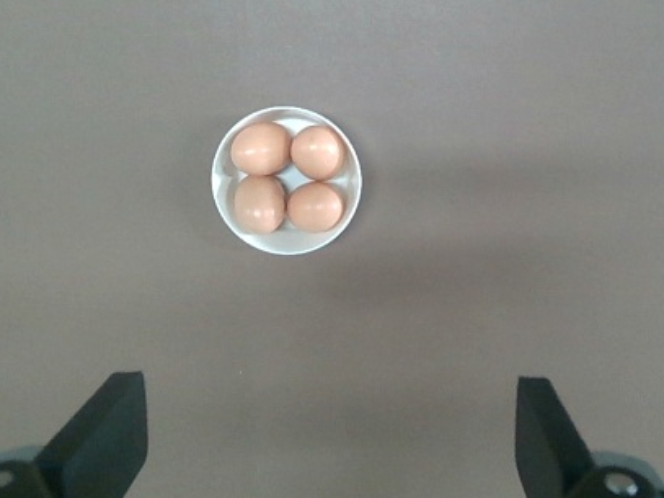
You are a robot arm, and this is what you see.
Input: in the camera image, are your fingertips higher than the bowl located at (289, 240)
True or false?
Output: False.
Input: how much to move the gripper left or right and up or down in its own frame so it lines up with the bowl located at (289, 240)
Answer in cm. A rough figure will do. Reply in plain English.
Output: It's 6 cm left and 5 cm down.
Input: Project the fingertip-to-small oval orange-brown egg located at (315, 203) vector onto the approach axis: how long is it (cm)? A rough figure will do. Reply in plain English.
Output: 34 cm in the pointing direction.
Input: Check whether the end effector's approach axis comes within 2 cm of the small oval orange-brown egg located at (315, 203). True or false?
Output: false
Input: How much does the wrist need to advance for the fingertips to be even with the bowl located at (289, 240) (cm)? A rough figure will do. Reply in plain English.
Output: 35 cm ahead.
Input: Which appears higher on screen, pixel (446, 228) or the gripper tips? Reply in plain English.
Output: Pixel (446, 228) is higher in the shot.
